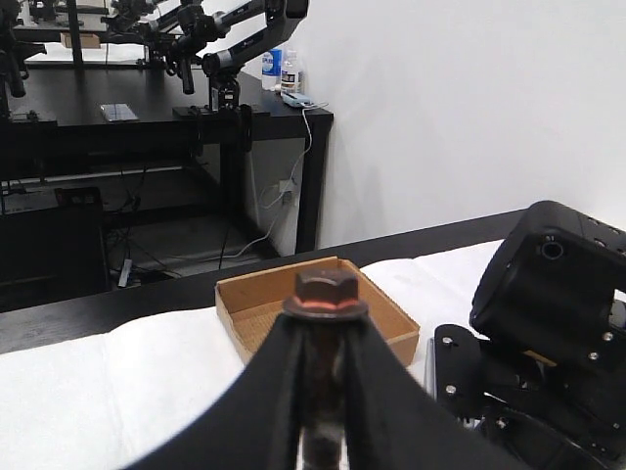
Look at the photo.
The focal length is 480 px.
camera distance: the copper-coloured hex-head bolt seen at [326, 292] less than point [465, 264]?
yes
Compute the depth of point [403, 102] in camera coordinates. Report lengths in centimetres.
114.2 cm
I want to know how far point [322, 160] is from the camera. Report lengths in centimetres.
149.7 cm
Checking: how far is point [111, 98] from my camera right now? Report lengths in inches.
51.7 in
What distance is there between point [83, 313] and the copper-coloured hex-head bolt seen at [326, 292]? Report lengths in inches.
18.9 in
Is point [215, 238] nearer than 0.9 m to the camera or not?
no
